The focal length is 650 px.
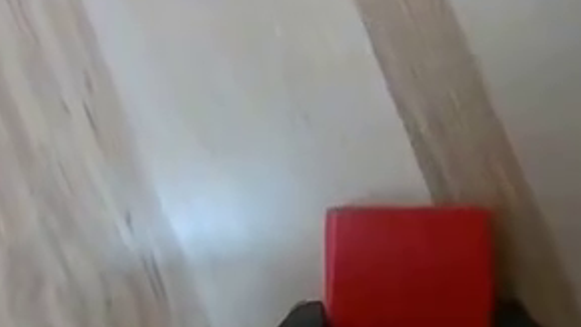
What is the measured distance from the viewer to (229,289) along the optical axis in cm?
10.6

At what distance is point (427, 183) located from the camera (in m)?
0.100

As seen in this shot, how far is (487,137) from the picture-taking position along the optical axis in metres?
0.099

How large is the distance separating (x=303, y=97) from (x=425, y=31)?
0.84 inches

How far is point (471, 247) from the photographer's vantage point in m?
0.090

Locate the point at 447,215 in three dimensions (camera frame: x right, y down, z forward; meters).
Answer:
(0.022, 0.007, 0.091)

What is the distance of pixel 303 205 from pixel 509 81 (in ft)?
0.122

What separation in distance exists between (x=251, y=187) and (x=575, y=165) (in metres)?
0.051

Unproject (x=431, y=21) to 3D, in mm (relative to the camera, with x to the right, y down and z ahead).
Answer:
(22, -22, 101)

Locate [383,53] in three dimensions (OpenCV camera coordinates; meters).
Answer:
(0.015, -0.017, 0.102)

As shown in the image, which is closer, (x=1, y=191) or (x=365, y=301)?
(x=365, y=301)

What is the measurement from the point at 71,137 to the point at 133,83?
14 millimetres

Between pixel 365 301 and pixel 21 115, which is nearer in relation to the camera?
pixel 365 301

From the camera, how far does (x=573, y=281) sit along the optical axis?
96 mm

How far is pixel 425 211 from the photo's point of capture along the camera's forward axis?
91 mm

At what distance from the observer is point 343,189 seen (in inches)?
4.04

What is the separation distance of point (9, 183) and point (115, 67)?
0.088 ft

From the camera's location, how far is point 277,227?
0.104 m

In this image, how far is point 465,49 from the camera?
100 mm
